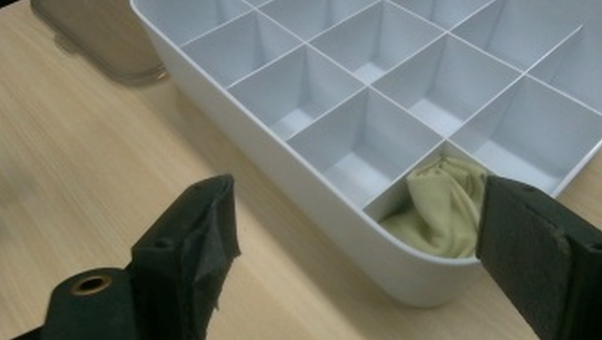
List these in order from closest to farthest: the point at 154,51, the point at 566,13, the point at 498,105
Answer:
the point at 498,105 → the point at 566,13 → the point at 154,51

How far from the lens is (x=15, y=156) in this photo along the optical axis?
1.035ft

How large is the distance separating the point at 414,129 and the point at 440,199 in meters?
0.06

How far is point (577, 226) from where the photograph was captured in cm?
6.9

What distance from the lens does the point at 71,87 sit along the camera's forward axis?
1.175 ft

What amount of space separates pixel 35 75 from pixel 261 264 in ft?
0.97

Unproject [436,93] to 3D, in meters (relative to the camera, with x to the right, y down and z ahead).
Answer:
(0.108, -0.061, 0.307)

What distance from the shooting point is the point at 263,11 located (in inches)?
12.18

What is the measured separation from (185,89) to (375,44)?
0.521ft

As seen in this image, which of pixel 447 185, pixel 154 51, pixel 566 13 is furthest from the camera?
pixel 154 51

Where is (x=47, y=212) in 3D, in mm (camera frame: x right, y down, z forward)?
(-176, 30, 282)

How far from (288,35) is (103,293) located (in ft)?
0.83

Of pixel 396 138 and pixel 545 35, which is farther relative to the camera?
pixel 545 35

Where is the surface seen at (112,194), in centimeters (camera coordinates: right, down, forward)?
(-13.3, 1.7, 28.5)

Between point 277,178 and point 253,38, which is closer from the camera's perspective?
point 277,178

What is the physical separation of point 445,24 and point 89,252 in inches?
13.34

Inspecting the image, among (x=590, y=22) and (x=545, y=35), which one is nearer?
(x=590, y=22)

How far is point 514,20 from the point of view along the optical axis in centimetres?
30.5

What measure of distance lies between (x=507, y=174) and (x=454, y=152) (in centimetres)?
7.4

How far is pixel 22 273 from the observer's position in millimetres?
256

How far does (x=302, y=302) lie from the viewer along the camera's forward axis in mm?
227

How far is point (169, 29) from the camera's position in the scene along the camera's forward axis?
1.062 feet

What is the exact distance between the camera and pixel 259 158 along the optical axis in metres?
0.25
